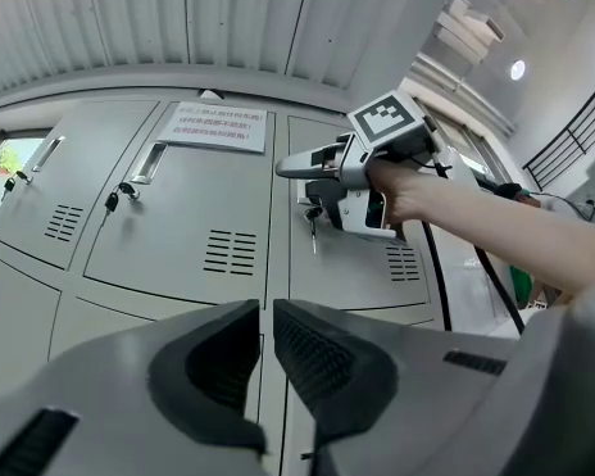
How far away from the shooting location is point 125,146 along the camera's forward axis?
0.252 metres

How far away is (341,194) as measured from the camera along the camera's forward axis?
9.46 inches

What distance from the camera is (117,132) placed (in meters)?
0.256

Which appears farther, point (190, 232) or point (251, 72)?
point (251, 72)

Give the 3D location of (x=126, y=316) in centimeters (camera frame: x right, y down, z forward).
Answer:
(-20.5, 10.7, 18.1)

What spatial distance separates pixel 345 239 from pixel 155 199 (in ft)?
1.012

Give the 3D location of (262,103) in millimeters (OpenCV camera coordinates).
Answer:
(-218, -904, 1091)

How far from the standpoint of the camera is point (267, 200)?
0.302 meters

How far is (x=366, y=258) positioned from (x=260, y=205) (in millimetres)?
189

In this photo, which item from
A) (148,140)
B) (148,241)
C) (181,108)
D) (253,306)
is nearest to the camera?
(253,306)

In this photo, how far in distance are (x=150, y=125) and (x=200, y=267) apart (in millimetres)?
326

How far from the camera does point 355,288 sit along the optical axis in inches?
11.44

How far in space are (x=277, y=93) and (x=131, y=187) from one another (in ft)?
4.142

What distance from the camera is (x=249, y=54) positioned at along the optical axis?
93.0 cm

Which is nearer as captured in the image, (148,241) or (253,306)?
(253,306)

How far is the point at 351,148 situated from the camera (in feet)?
0.619

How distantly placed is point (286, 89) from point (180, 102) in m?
1.018

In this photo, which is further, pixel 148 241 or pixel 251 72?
pixel 251 72

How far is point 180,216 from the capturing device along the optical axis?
0.814 ft

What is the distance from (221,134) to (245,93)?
1080mm

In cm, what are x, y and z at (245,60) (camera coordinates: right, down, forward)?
(-32.6, -122.2, 97.0)

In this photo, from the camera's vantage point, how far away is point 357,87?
1.102 metres

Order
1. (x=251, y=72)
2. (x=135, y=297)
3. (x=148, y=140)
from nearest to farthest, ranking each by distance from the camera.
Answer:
(x=135, y=297) < (x=148, y=140) < (x=251, y=72)
